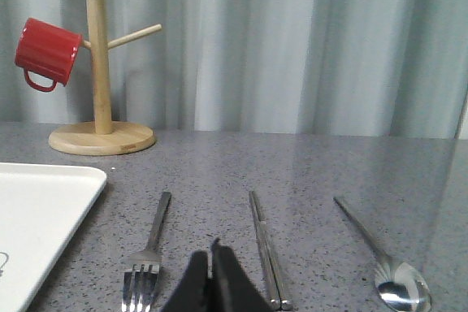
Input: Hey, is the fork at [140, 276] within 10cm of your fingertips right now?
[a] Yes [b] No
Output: b
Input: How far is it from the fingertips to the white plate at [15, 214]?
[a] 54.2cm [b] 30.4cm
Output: b
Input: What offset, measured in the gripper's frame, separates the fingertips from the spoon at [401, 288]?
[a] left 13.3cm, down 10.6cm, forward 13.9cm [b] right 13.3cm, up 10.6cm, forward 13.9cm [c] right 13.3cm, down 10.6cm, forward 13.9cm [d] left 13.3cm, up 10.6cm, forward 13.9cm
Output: c
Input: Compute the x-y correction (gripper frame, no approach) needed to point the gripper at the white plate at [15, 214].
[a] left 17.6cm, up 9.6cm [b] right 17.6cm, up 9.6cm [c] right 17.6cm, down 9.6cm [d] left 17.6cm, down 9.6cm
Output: d
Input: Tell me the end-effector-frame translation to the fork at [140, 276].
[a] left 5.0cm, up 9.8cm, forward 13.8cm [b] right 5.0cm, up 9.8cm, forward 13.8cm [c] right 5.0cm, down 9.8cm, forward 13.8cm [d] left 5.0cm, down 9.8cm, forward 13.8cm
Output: d
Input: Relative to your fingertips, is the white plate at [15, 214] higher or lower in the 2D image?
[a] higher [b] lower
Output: a
